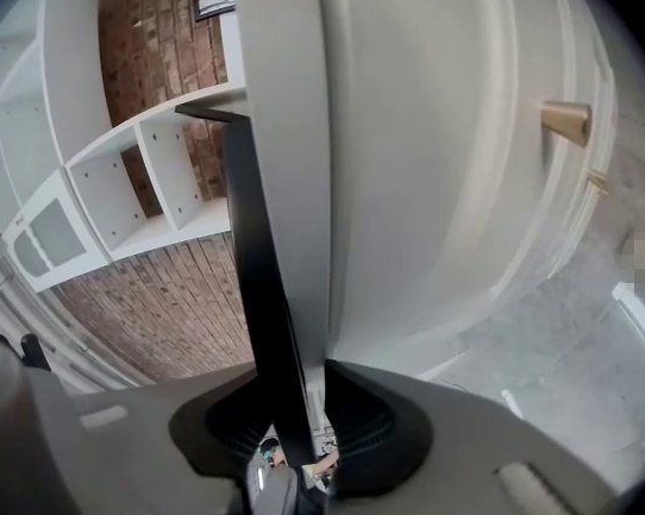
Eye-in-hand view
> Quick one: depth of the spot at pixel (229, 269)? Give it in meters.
roughly 0.767 m
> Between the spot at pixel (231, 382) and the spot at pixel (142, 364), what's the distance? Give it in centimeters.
roughly 205.8 cm
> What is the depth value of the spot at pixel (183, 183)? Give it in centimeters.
roughly 38.2 cm
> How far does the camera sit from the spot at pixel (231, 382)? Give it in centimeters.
roughly 6.3 cm
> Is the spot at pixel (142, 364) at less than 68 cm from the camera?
nope
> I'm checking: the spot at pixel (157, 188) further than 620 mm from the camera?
nope
